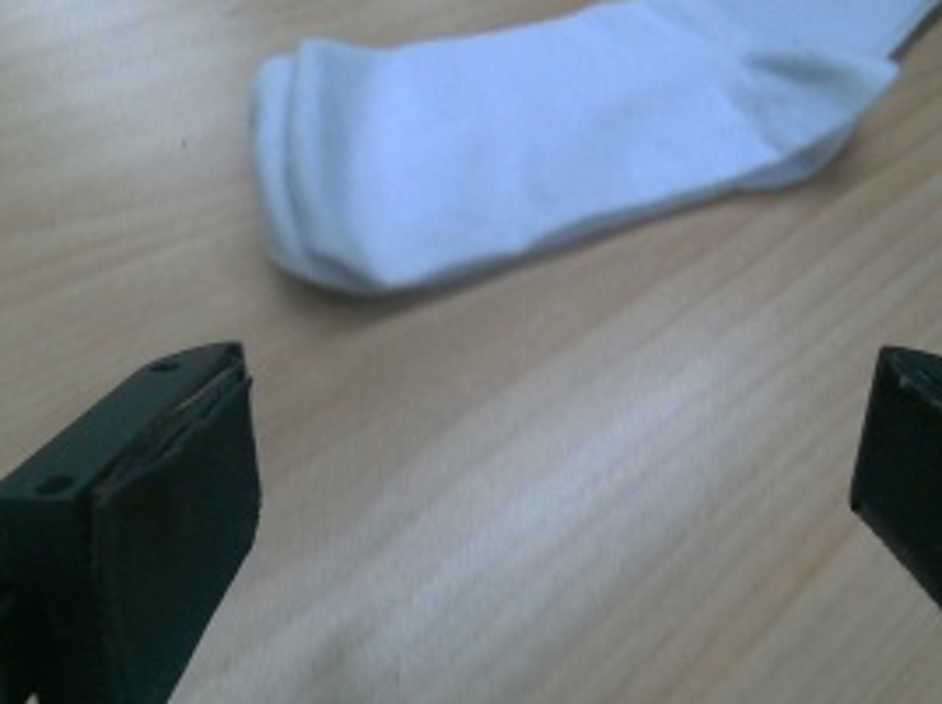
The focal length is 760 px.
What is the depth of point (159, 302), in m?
0.180
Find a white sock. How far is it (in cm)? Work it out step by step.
Pixel: (463, 152)
Edges: (259, 182), (888, 81)
Span in the image = sqrt((888 - 259)**2 + (182 - 81)**2) = 637 px
Actual span ~ 16.9 cm
Depth = focal length * actual span / span in the image = 760 * 16.9 / 637 = 20.2 cm
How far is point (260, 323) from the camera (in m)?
0.180
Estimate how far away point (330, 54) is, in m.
0.206
